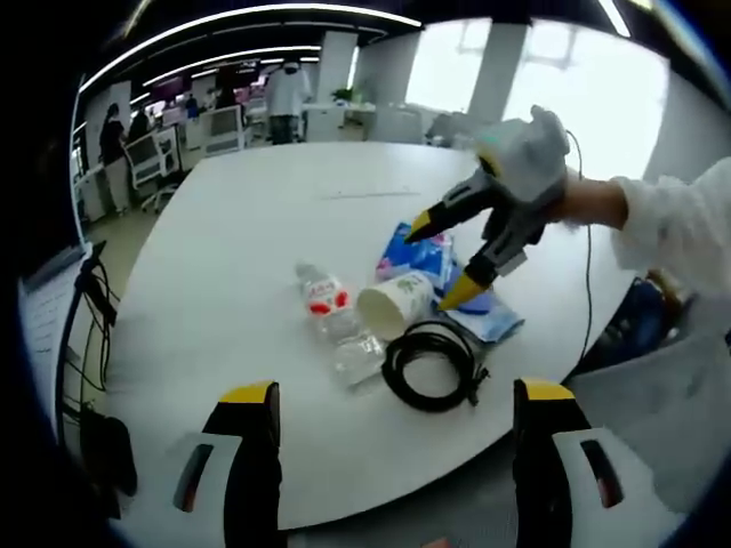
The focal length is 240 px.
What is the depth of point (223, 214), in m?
0.44
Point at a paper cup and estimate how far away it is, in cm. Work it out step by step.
Location: (390, 305)
Edges: (386, 282), (409, 324)
Apparent size = √((409 − 386)² + (324 − 282)²) = 48 px
Real size ≈ 5.4 cm
Distance from the camera = focal length × real size ÷ apparent size = 240 × 5.4 ÷ 48 = 27.0 cm
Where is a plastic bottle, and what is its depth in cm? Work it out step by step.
Location: (359, 351)
Edges: (318, 327), (355, 309)
Apparent size = √((355 − 318)² + (327 − 309)²) = 41 px
Real size ≈ 4.6 cm
Distance from the camera = focal length × real size ÷ apparent size = 240 × 4.6 ÷ 41 = 26.9 cm
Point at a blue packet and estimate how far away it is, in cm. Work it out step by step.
Location: (427, 256)
Edges: (385, 250), (450, 260)
Apparent size = √((450 − 385)² + (260 − 250)²) = 66 px
Real size ≈ 10.8 cm
Distance from the camera = focal length × real size ÷ apparent size = 240 × 10.8 ÷ 66 = 39.3 cm
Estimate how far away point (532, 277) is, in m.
0.46
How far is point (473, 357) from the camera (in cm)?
28.1
